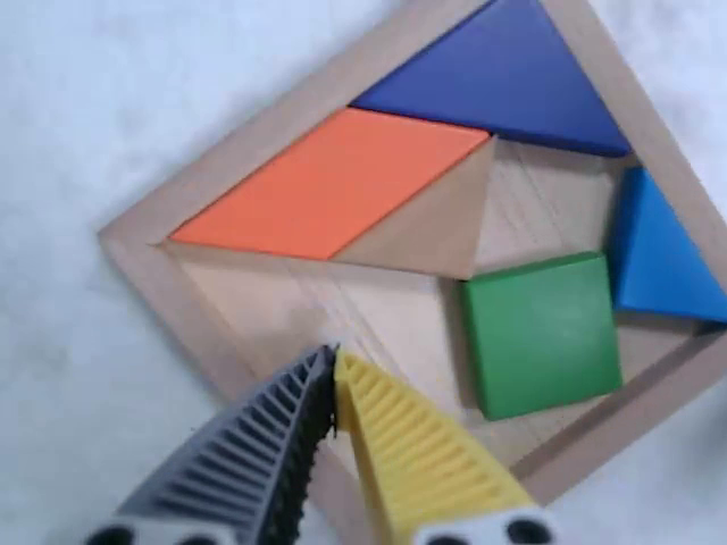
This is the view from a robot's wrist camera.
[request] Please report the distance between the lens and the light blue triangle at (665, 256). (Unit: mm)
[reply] 137 mm.
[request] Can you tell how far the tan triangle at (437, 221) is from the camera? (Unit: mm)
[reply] 133 mm.
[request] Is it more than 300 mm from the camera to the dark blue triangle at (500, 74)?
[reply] No.
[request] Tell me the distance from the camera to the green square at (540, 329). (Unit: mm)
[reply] 136 mm.
